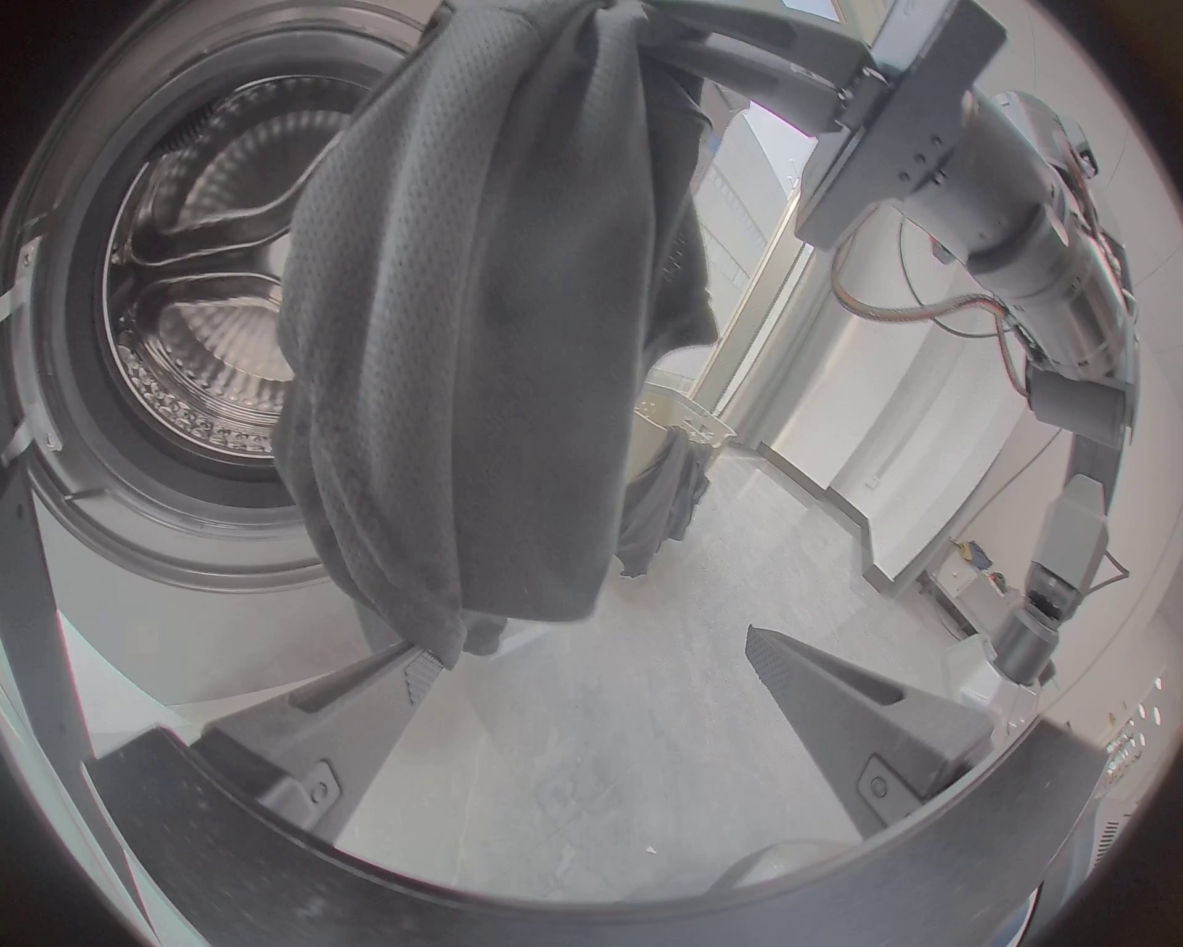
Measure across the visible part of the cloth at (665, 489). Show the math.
Actual size ≈ 31.0 cm
Edge pixels: (624, 574), (690, 440)
Apparent size = √((690 − 624)² + (574 − 440)²) = 149 px
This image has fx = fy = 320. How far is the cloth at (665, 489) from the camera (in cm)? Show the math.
Distance from the camera = focal length × actual size / apparent size = 320 × 31.0 / 149 = 66.6 cm
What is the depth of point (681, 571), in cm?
83.6
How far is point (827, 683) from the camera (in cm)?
5.6
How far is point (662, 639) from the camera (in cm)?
62.8
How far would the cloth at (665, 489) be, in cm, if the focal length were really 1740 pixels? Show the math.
Distance from the camera = focal length × actual size / apparent size = 1740 × 31.0 / 149 = 362.0 cm
